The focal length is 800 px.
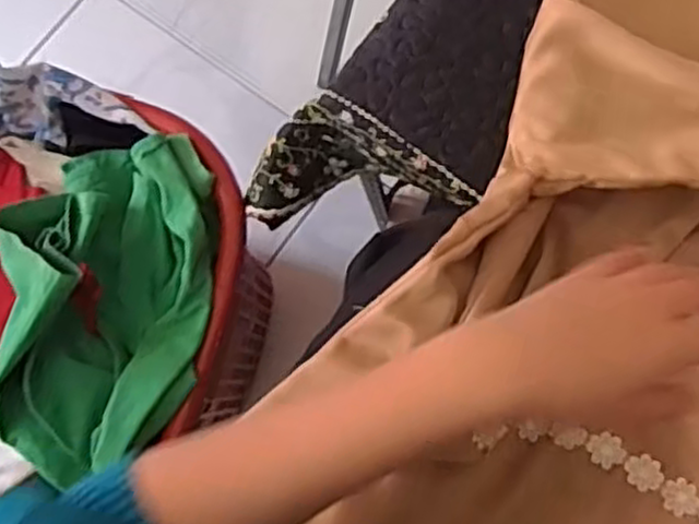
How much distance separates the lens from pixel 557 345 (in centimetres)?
35.8

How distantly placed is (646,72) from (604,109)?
41 millimetres

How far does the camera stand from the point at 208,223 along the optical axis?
72.9cm

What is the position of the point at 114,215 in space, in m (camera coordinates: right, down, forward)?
(-0.212, -0.045, 0.748)

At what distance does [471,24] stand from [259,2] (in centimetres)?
65.6

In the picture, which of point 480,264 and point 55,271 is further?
point 55,271

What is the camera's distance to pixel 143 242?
2.468 ft

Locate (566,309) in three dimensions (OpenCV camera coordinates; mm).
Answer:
(100, 21, 362)

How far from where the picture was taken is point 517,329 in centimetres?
35.9

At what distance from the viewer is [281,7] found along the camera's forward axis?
1176 millimetres

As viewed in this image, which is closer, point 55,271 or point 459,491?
point 459,491

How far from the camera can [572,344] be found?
358mm

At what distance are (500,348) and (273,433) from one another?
0.11 m

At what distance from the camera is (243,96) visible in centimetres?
119.9

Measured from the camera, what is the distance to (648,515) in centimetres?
47.6

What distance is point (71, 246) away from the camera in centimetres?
71.2

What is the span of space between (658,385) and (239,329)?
0.59 meters

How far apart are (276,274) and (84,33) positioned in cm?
48.2

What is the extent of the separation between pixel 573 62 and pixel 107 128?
1.438ft

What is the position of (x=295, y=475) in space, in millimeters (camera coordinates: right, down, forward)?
(-22, 90, 354)
